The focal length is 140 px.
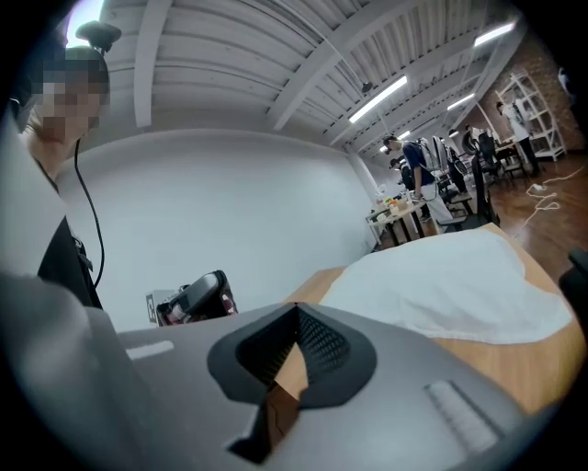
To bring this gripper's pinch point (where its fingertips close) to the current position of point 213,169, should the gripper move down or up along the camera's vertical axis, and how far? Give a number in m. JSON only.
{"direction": "up", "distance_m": 0.721}

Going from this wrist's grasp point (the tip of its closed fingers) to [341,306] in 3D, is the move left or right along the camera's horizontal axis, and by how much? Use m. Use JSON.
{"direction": "right", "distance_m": 0.153}

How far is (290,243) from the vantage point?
1.511m

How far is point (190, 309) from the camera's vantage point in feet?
0.547

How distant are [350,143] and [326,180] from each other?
2.711 m

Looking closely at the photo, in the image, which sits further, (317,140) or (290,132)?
(317,140)

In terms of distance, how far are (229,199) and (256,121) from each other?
136.3 centimetres

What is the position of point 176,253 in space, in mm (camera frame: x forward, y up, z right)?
(841, -133, -884)

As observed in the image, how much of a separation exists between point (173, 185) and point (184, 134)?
660 mm

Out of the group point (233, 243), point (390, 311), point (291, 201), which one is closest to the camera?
point (390, 311)

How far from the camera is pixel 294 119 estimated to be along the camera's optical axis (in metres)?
2.085

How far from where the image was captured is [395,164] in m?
2.594

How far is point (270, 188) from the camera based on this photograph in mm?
1585

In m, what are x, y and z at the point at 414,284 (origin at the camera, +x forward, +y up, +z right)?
(0.258, -0.117, 0.283)

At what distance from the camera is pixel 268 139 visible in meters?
1.853

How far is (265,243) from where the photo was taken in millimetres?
1331

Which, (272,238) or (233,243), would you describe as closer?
(233,243)

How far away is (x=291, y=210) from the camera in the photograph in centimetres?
168.0

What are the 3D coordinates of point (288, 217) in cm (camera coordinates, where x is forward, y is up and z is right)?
(160.8, 21.1, -8.8)

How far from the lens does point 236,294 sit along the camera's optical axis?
39.78 inches

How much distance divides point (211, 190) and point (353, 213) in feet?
8.196

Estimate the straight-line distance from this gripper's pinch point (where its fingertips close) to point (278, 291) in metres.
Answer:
1.240

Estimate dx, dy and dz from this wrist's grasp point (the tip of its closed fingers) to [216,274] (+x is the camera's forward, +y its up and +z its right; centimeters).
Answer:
(7.7, -0.4, -10.9)

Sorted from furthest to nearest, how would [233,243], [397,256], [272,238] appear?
[272,238] > [233,243] > [397,256]

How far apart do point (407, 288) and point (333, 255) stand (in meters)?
1.656

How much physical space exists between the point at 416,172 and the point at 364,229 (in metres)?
1.645
